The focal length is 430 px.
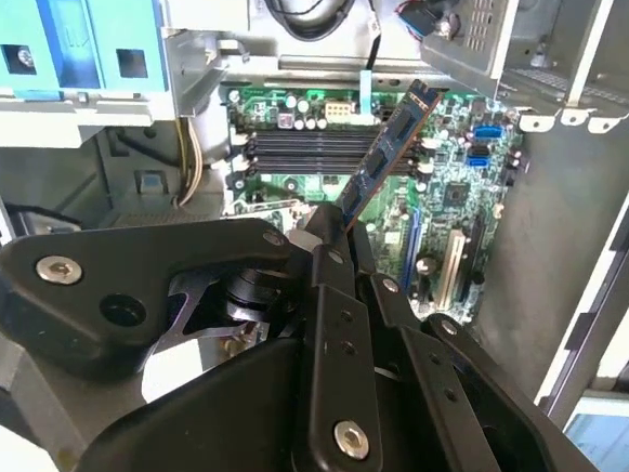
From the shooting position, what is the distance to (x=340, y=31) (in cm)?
32.5

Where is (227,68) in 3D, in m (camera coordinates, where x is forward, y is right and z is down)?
(0.314, -0.063, -0.122)

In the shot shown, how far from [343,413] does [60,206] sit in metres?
0.28

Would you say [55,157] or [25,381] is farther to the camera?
[55,157]

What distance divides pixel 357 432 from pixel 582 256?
0.28m

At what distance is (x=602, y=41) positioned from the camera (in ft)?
0.88

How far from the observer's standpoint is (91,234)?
8.0 centimetres

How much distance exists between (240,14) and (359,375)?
15.5 cm

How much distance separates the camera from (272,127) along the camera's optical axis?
0.34 m

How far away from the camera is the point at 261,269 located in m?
0.11

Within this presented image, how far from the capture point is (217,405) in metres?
0.07

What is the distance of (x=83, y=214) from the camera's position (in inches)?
12.68

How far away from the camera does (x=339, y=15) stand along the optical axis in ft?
1.00

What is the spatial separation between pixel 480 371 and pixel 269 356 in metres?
0.05

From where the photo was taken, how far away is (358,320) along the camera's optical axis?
9.1 cm

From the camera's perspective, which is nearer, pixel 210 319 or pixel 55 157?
pixel 210 319

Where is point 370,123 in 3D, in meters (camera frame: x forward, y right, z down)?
(0.341, 0.045, -0.089)

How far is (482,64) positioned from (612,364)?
1.554 ft

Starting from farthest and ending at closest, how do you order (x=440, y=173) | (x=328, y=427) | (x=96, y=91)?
1. (x=440, y=173)
2. (x=96, y=91)
3. (x=328, y=427)

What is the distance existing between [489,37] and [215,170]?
0.774 ft

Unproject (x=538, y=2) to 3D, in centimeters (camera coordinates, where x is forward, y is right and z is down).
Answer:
(31.7, 16.8, -17.5)

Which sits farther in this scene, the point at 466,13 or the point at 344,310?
the point at 466,13

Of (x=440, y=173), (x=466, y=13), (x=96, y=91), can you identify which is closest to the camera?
(x=96, y=91)
